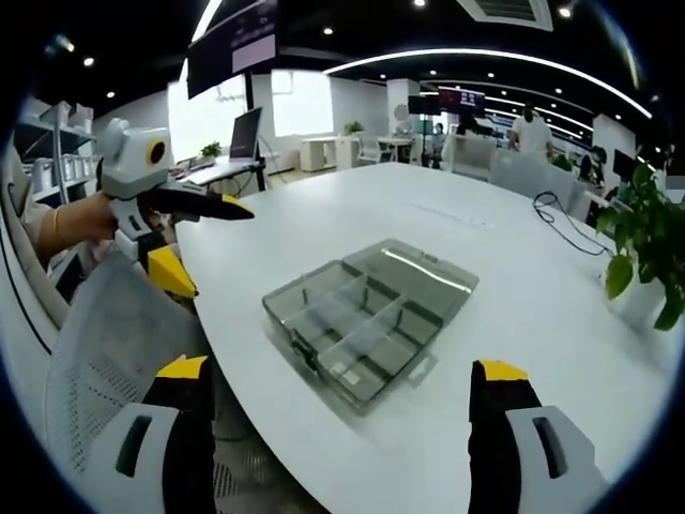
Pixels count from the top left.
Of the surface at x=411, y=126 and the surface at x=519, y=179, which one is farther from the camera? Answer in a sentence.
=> The surface at x=411, y=126 is deeper.
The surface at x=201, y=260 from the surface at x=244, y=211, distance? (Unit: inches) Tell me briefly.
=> Approximately 10.1 in.
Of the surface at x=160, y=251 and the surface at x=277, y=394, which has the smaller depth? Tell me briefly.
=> The surface at x=160, y=251, I think.
